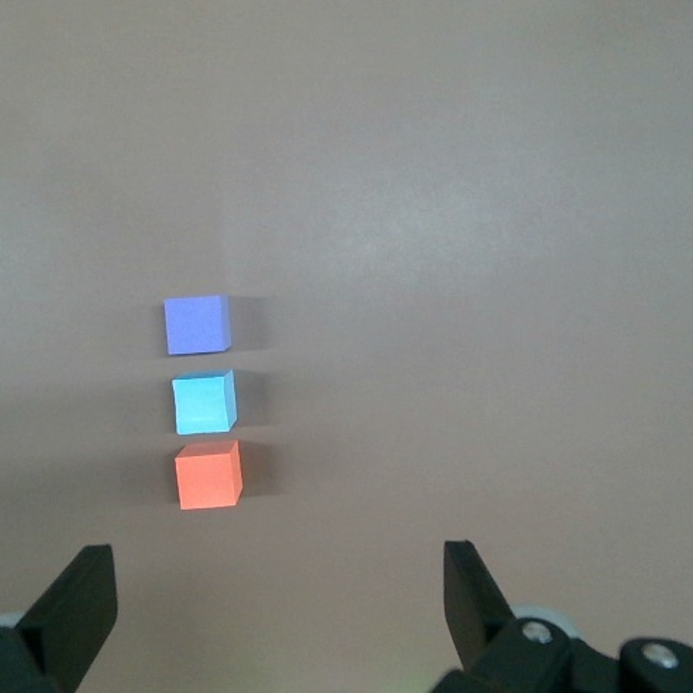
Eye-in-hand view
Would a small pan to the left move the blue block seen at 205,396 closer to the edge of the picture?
No
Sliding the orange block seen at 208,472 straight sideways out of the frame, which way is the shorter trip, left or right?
Left
